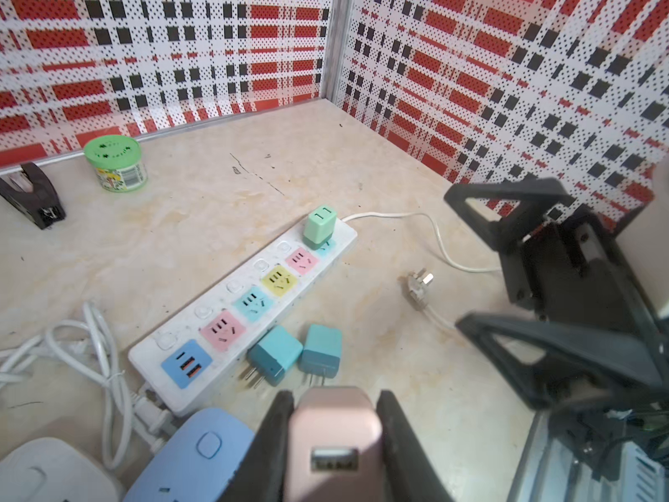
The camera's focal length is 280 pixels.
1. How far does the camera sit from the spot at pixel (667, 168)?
Depth: 14.5 cm.
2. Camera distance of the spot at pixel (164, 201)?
43.2 cm, roughly.
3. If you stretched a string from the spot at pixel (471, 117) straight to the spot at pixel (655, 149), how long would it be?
Somewhere around 29.8 cm.
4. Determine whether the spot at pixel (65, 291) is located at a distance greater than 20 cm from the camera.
yes
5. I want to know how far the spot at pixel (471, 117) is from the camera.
Approximately 61.4 cm.
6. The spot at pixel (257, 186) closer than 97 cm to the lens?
yes
